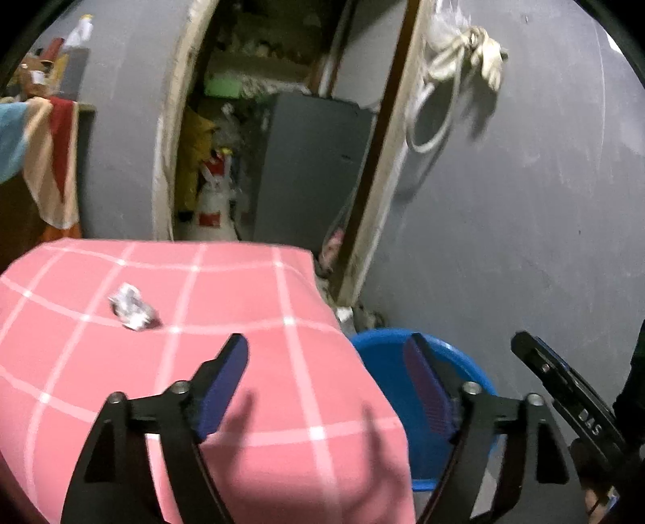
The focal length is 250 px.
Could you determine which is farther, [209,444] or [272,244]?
[272,244]

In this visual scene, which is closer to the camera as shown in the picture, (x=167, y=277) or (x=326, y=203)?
(x=167, y=277)

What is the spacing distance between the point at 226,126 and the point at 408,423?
172.0cm

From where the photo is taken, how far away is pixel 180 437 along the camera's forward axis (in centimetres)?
4.6

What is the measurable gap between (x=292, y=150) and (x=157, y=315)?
3.121 feet

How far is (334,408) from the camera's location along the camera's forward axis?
0.154 m

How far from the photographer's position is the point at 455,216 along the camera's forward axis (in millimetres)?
696

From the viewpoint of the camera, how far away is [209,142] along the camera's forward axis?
4.158 ft

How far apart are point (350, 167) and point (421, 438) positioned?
1.130 metres

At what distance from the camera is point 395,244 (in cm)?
96.2

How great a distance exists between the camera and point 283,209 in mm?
1103

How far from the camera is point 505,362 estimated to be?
52.5cm

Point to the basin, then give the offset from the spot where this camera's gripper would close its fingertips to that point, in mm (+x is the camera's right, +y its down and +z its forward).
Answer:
[383, 342], offset (96, 81, 251)

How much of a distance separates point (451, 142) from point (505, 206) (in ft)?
0.980

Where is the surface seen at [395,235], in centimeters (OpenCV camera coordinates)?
(28.1, -14.3, 94.4)

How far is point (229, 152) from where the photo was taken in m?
1.337

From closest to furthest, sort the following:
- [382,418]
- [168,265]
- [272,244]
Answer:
[382,418] < [168,265] < [272,244]

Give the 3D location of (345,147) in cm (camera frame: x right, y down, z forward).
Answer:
(10.3, -58.6, 106.7)
